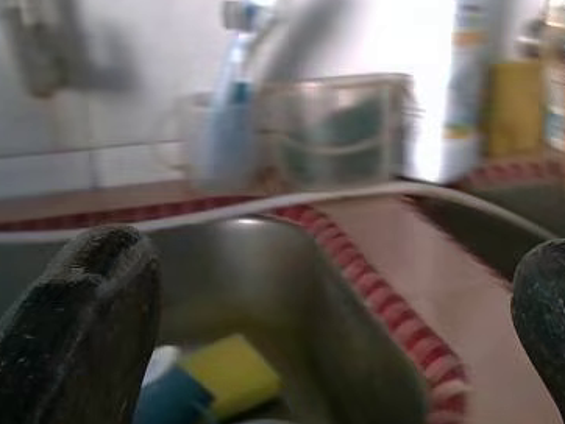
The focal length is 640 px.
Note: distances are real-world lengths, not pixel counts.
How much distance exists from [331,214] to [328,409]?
15.0cm

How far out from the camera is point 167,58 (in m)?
0.56

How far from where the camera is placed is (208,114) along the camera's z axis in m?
0.52

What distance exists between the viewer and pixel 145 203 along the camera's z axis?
0.54 metres

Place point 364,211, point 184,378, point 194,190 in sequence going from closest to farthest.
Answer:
point 184,378 → point 364,211 → point 194,190

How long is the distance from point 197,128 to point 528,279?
0.45 metres

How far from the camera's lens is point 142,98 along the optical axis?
1.854 ft

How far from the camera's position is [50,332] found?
0.223 feet

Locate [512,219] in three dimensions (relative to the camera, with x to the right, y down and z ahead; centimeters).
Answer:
(21.3, 0.6, 57.9)

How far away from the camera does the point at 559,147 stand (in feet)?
2.08

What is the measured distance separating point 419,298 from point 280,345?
0.20 m

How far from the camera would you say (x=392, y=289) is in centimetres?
38.5

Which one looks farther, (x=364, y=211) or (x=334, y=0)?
(x=334, y=0)

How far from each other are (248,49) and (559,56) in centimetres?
30.7

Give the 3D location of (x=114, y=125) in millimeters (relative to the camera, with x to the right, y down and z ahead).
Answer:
(-150, -78, 567)

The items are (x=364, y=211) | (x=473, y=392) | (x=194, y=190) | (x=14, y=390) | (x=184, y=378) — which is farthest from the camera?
(x=194, y=190)

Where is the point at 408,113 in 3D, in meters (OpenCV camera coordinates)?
(0.109, -0.086, 0.543)

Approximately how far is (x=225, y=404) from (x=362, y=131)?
24.4 cm

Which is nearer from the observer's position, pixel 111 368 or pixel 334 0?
pixel 111 368

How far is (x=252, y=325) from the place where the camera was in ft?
1.80

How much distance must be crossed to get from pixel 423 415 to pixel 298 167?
0.26 metres

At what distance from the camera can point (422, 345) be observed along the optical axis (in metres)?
0.33

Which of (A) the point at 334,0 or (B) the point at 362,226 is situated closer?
(B) the point at 362,226
